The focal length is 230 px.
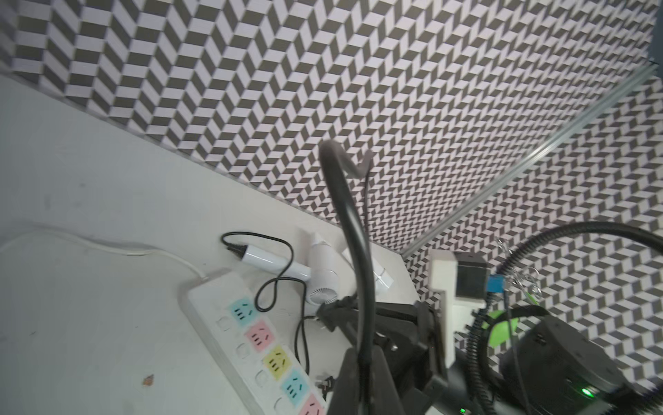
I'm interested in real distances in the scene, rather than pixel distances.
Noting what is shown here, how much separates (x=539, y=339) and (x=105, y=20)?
627 millimetres

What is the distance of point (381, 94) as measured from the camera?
0.53 m

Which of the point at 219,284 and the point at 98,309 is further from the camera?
the point at 219,284

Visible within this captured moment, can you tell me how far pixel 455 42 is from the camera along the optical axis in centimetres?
49.3

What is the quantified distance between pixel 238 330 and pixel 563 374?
0.36m

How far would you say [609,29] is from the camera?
580mm

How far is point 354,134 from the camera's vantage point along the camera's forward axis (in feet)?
1.89

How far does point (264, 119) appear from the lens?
0.48 m

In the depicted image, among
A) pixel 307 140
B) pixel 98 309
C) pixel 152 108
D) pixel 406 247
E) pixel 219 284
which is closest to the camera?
pixel 98 309

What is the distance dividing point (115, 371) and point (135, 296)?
7.8 centimetres

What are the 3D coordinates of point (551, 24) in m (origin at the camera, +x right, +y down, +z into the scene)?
(0.457, -0.423, 0.527)

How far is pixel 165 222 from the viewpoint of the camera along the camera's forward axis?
14.58 inches

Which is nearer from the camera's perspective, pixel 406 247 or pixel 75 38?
pixel 75 38

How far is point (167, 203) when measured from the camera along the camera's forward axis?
1.286 ft

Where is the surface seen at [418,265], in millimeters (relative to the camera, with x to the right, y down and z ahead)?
(299, 178, 1020)

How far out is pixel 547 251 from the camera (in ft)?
2.41

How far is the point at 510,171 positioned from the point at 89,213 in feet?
3.63
